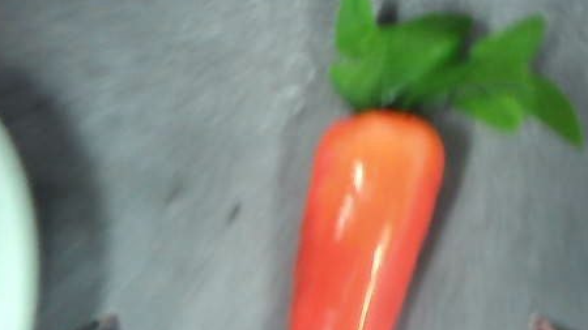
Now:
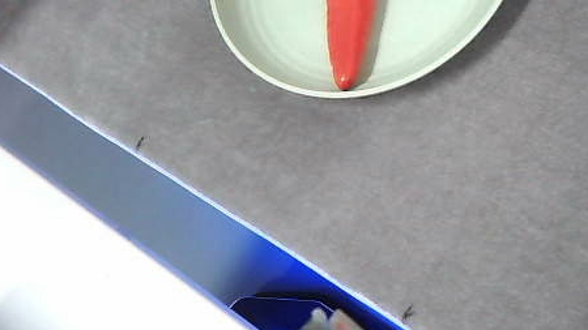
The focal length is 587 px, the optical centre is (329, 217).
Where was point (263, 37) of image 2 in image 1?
out of view
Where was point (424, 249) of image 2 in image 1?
out of view
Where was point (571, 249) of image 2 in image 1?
out of view
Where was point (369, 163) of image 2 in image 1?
out of view
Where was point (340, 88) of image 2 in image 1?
out of view
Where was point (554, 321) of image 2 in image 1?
out of view
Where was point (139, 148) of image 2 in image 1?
out of view
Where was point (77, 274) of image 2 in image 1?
out of view
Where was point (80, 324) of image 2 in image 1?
out of view
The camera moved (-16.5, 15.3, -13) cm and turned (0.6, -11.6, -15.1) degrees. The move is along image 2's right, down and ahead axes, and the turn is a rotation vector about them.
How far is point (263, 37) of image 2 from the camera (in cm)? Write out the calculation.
Match in image 1: out of view, so can't triangulate
Depth: about 39.6 cm
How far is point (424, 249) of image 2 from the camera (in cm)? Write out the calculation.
Match in image 1: out of view, so can't triangulate
Depth: about 33.7 cm
